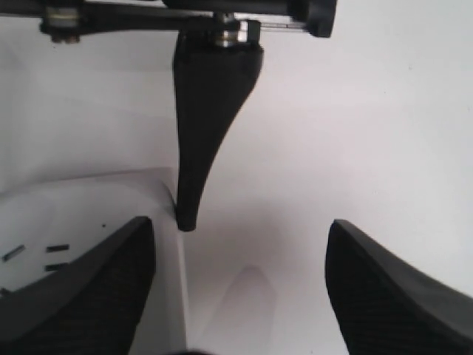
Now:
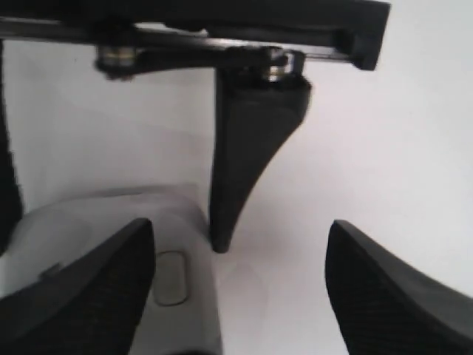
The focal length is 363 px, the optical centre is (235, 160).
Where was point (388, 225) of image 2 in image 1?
[367, 187]
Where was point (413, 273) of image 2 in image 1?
on the gripper
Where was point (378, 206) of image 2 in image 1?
[357, 168]
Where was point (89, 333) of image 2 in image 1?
on the gripper
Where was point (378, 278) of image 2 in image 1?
on the gripper
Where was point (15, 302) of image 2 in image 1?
on the gripper
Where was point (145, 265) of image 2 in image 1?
on the gripper
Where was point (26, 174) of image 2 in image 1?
out of view
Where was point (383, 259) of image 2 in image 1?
on the gripper
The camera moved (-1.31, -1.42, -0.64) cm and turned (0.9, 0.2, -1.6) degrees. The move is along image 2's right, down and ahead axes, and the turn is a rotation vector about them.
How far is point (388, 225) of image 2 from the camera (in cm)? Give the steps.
Same point in image 1: (367, 187)
Lens distortion: small
Corrected for the turn = (367, 187) rotated by (-0.9, -0.2, 1.6) degrees = (365, 196)
Shift in y = 196 − 225 = -29 px
Pixels from centre = 196 − 160 = 36 px
Depth = (focal length × move down − pixels from centre × move ahead) ÷ shift = (363 × (-1.42) − 36 × (-0.64)) ÷ (-29) = (-515.46 − (-23.04)) ÷ (-29) = -492.42 ÷ (-29) = 17.0 cm
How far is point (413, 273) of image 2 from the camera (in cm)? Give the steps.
Same point in image 1: it moves with the camera, so can't triangulate
Depth by eye ≈ 8.4 cm
